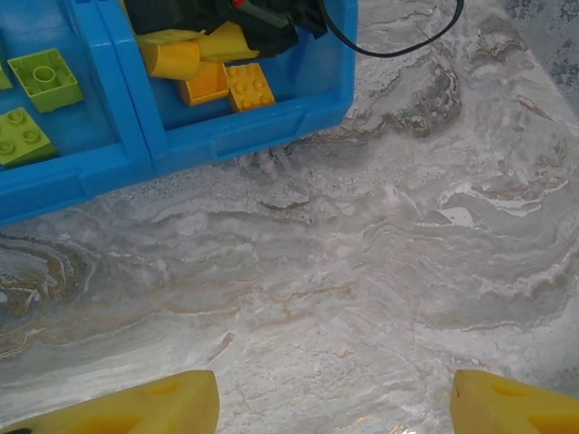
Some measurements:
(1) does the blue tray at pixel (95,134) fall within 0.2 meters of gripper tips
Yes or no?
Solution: No
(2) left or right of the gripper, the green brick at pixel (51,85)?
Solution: left
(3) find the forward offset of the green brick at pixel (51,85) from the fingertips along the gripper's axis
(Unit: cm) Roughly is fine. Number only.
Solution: 22
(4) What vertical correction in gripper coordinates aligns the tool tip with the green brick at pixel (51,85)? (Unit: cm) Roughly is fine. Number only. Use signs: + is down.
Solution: -5
